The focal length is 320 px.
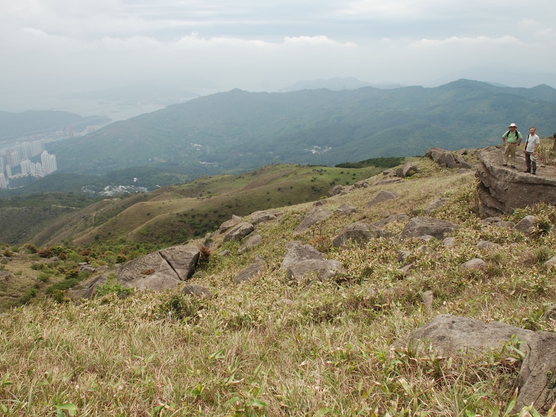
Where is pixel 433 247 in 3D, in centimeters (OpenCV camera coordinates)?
(517, 131, 1082)

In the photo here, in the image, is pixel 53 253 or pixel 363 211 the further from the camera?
pixel 53 253

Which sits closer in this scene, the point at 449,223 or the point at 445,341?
the point at 445,341

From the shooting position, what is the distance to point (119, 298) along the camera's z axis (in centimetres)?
811

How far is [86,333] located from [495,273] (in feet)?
28.4

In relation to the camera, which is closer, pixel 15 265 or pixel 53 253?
pixel 15 265

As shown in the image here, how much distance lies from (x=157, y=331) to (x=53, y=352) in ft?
4.83

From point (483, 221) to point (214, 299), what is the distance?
11427 millimetres

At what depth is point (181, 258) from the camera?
17.7 metres

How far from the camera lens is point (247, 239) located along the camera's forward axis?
78.7ft

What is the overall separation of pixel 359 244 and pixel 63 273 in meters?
23.2

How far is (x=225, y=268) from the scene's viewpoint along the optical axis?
1760cm

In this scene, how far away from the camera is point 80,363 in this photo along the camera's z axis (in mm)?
4308

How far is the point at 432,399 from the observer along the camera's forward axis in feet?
9.85

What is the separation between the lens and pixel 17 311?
21.5 ft

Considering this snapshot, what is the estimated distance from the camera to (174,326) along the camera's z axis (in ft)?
18.5

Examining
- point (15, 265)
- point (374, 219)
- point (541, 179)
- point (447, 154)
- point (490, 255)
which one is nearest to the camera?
point (490, 255)

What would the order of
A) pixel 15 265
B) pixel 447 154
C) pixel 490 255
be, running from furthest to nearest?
1. pixel 447 154
2. pixel 15 265
3. pixel 490 255

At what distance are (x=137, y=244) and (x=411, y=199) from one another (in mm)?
46928

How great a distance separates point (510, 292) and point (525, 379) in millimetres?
3661

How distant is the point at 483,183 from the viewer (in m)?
15.9

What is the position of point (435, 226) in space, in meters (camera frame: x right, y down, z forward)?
(6.29, 0.73, 13.01)

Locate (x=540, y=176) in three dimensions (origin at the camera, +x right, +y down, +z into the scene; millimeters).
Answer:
(10495, -1294, 13165)
